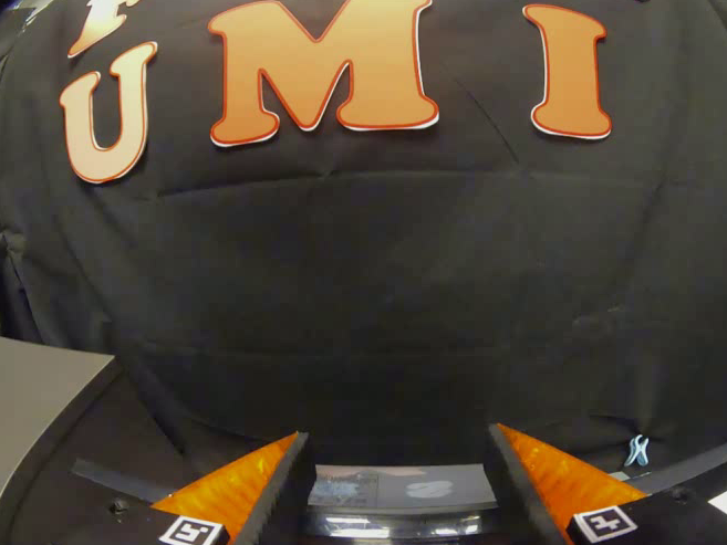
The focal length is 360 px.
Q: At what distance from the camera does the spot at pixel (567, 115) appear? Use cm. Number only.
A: 50.9
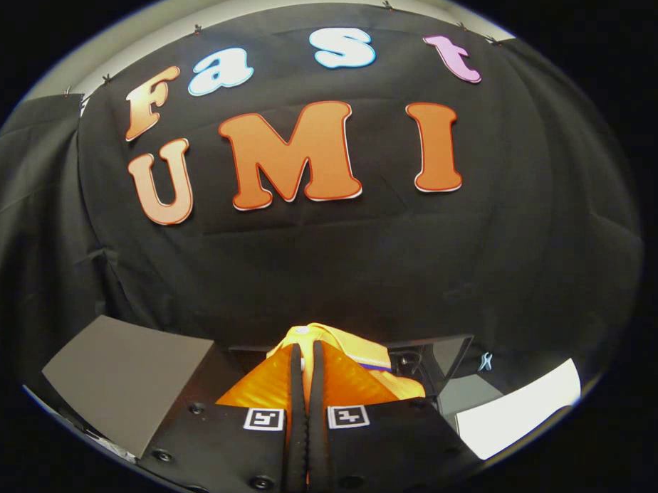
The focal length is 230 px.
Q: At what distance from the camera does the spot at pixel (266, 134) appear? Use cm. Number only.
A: 57.9
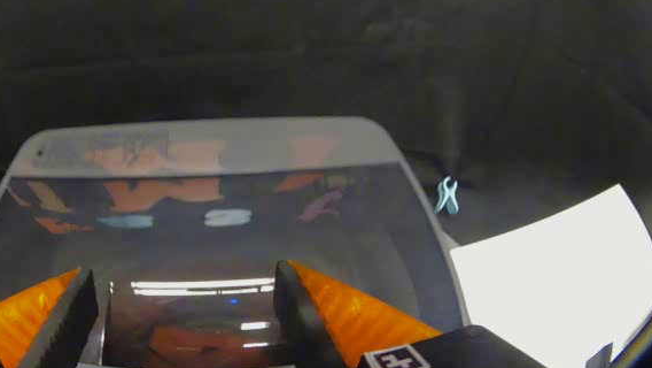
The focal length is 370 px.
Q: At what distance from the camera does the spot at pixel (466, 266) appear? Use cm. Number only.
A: 47.9
